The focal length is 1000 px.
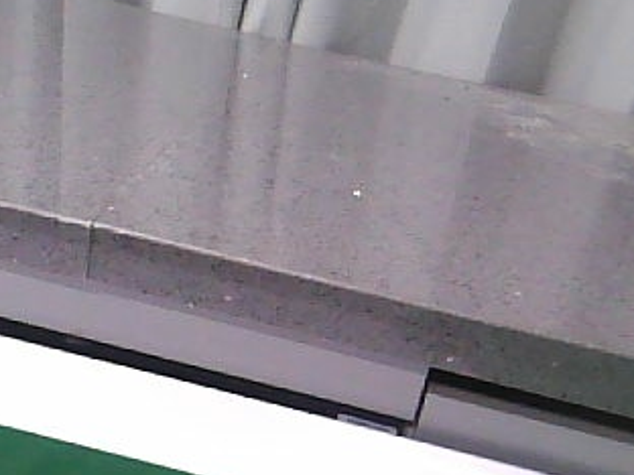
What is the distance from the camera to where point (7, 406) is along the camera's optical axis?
0.56 m

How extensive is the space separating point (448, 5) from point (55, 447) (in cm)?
81.3

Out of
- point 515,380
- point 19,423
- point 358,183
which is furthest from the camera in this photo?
point 358,183

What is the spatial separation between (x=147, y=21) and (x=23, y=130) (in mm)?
422

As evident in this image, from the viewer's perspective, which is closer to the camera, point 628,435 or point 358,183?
point 628,435

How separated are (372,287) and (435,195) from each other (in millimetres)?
193

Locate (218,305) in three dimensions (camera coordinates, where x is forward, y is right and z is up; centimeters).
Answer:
(60.6, -6.0, -4.1)

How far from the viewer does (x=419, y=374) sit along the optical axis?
2.028ft

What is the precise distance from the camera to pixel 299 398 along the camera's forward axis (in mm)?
639

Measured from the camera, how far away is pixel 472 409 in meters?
0.62

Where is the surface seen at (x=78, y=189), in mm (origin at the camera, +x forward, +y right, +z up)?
(644, -155, 31)

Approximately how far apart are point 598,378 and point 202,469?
234 mm

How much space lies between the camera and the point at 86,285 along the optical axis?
62.0cm

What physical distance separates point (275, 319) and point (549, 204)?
300 millimetres

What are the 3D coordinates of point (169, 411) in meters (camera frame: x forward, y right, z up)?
(0.595, -0.089, -0.105)

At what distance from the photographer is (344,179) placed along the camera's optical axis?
0.77 meters

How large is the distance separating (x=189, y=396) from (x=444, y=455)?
160 millimetres

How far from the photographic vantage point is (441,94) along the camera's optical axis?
106.9 cm

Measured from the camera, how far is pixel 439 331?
23.37 inches

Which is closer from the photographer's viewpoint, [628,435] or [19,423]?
[19,423]

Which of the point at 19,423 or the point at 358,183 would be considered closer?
the point at 19,423

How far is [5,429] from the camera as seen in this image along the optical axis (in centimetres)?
43.5

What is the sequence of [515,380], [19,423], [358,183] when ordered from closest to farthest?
[19,423], [515,380], [358,183]
